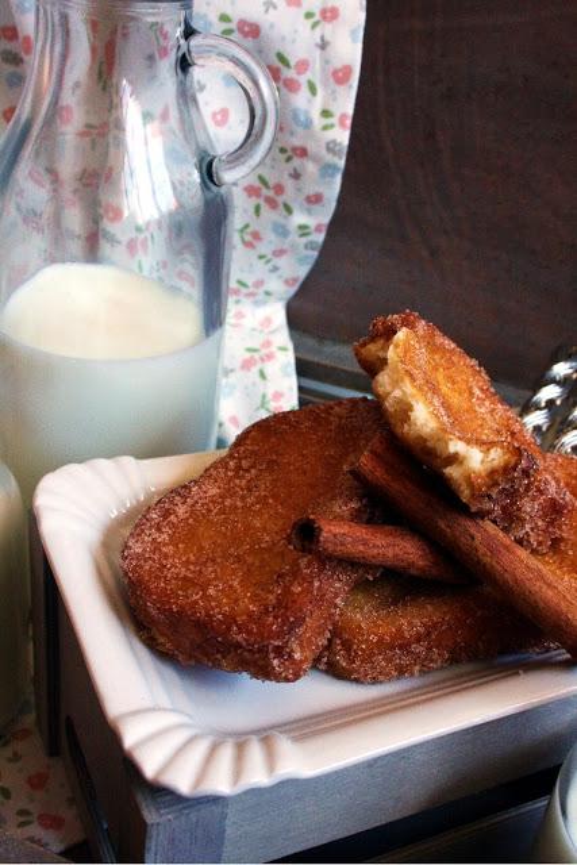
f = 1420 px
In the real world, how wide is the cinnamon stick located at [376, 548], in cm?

1.2 cm

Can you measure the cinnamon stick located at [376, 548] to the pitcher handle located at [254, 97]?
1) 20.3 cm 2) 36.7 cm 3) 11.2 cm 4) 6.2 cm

1

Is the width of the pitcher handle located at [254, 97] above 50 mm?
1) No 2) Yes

1

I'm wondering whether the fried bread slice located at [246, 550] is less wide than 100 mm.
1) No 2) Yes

2

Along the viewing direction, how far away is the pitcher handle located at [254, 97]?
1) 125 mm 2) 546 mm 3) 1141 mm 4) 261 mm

2

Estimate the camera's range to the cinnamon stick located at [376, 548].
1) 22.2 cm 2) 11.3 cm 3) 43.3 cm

3

